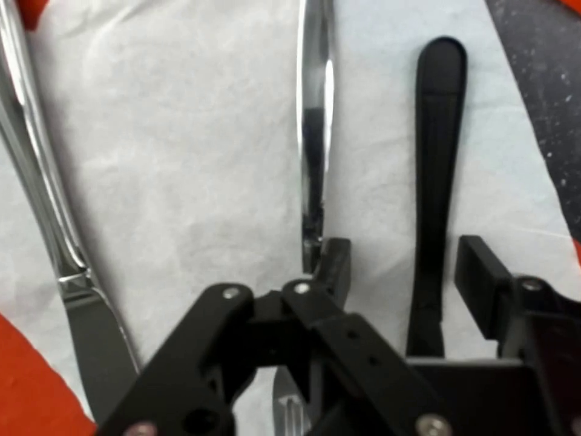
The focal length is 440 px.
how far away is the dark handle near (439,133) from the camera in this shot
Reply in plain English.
The distance between the lens and the dark handle near (439,133) is 149 mm.
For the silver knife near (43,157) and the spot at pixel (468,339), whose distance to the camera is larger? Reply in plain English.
Of the silver knife near (43,157) and the spot at pixel (468,339), the camera is farther from the spot at pixel (468,339).
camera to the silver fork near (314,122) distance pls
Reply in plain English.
In this image, the depth of the silver fork near (314,122) is roughly 149 mm.
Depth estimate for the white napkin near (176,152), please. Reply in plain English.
The camera is separated from the white napkin near (176,152) by 152 mm.
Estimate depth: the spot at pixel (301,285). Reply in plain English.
The spot at pixel (301,285) sits 125 mm from the camera.
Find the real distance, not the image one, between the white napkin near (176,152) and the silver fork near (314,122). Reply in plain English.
Measured in 3D, the distance from the white napkin near (176,152) to the silver fork near (314,122) is 47 mm.
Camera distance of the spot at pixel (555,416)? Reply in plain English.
The camera is separated from the spot at pixel (555,416) by 69 mm.
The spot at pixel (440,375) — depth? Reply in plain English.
The picture puts the spot at pixel (440,375) at a depth of 90 mm.
